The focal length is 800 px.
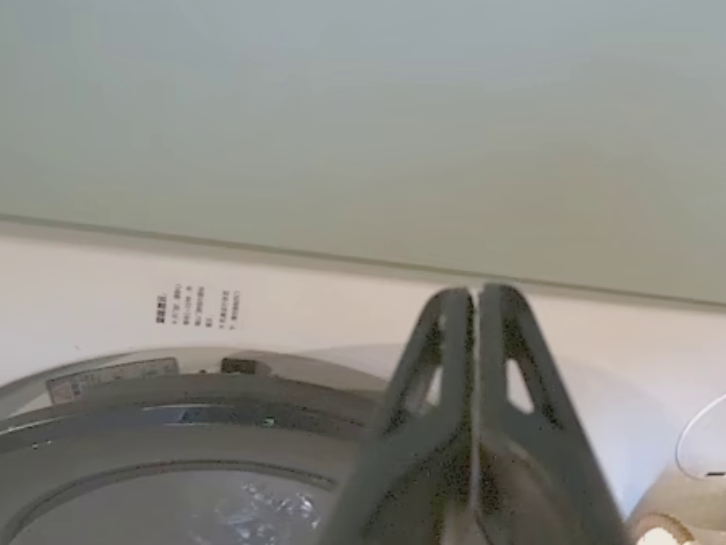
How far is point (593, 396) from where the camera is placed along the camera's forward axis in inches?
20.91

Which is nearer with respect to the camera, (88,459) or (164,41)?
(164,41)

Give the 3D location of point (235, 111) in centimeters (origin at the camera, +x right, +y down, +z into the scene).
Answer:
(-6.2, -7.9, 39.7)

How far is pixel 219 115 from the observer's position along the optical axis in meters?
0.397

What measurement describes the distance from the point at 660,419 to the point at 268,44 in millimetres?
376

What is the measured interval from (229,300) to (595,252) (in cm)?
21.3

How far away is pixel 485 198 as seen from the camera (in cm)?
43.5

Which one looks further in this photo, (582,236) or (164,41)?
(582,236)

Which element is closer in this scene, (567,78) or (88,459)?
(567,78)

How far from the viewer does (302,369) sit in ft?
1.616

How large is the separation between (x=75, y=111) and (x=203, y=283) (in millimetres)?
113

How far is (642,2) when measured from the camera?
0.374 meters

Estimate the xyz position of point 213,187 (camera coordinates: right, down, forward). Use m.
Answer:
(-0.076, -0.044, 0.419)

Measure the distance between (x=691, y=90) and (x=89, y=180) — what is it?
315 mm

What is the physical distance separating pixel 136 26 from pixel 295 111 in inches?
3.19

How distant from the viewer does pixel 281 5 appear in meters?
0.367

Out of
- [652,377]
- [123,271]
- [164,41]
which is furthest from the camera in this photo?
[652,377]

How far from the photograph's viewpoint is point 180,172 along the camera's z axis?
41.4 cm

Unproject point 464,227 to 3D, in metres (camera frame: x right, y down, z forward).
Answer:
(0.057, -0.025, 0.444)

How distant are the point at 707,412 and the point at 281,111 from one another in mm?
375

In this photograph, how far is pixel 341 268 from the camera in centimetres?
45.6

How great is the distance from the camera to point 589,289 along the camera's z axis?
0.483 metres

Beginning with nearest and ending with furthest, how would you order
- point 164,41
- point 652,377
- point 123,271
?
point 164,41 → point 123,271 → point 652,377
